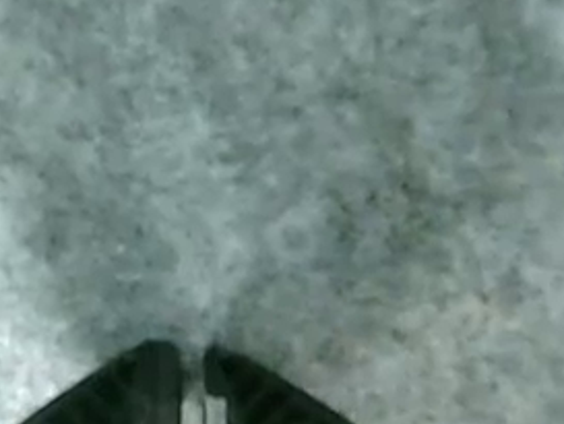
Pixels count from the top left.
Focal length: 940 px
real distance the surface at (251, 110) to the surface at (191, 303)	0.03 m.
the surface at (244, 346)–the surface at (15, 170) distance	0.04 m.
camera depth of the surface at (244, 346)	0.14 m.
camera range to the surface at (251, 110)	0.13 m.
